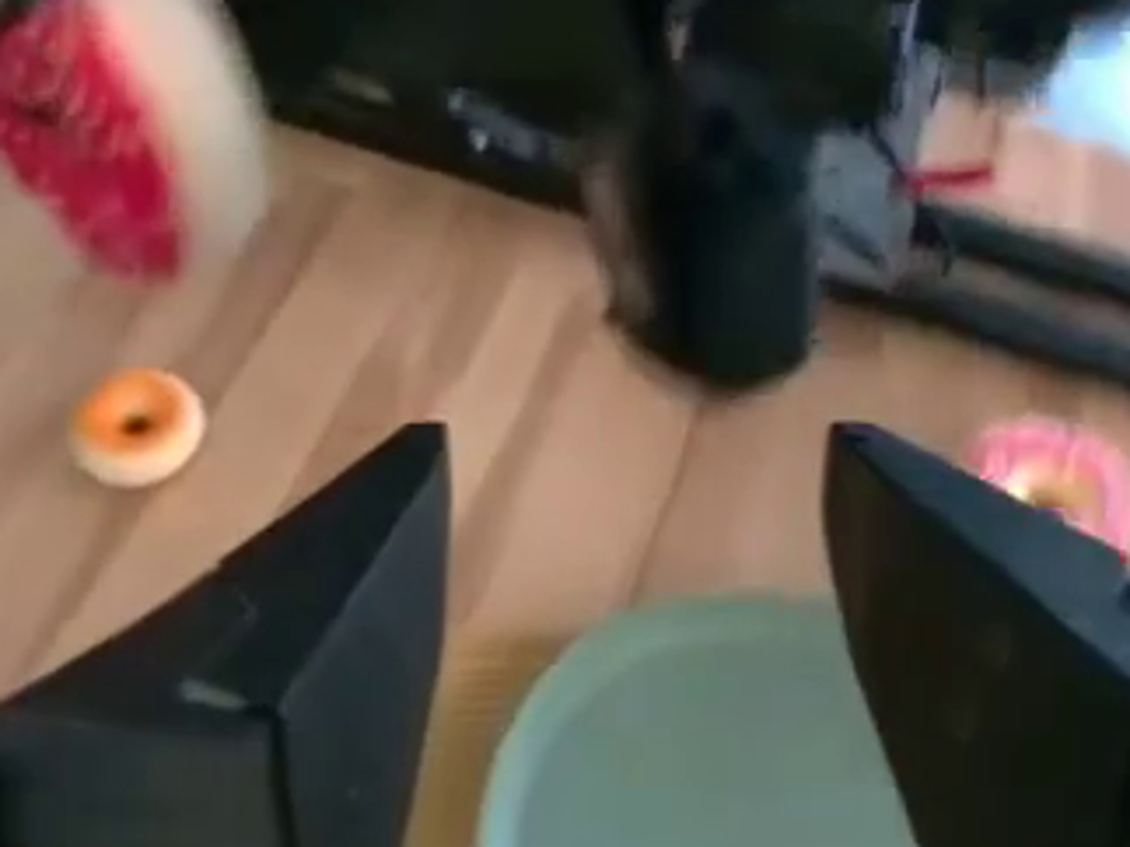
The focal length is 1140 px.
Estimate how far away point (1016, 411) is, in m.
0.513
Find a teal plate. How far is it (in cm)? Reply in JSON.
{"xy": [687, 803], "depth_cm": 37.8}
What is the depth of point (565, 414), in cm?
48.4
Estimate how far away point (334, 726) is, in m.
0.065
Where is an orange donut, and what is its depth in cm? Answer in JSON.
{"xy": [134, 425], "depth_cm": 43.9}
